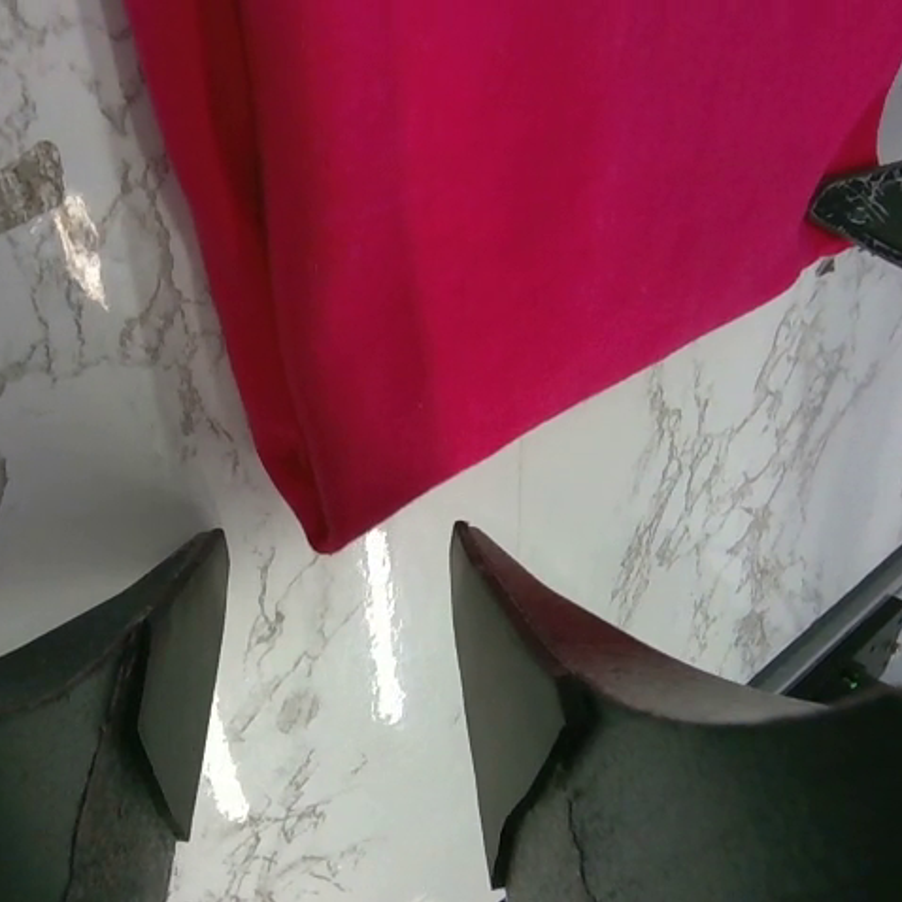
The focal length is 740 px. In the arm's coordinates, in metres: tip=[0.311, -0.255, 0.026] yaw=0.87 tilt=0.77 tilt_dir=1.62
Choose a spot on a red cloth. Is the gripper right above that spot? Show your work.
Red cloth: pixel (472, 208)
Going straight down, the gripper lands at: (291, 518)
Offset right in the image ~ 0.032 m
Offset up in the image ~ 0.063 m
Image right, in the arm's axes = (cos(yaw), sin(yaw)) = (cos(0.87), sin(0.87)) = (0.645, 0.764)
Image up, in the arm's axes = (-sin(yaw), cos(yaw)) = (-0.764, 0.645)
Move = offset right * image right + offset up * image up = 0.032 * (0.645, 0.764) + 0.063 * (-0.764, 0.645) = (-0.027, 0.065) m
Goal = tip + move = (0.311, -0.255) + (-0.027, 0.065) = (0.284, -0.190) m
Distance to move = sqrt((-0.027)**2 + 0.065**2) = 0.070 m
Lined up (within 0.02 m)? 0.070 >= 0.02, so no
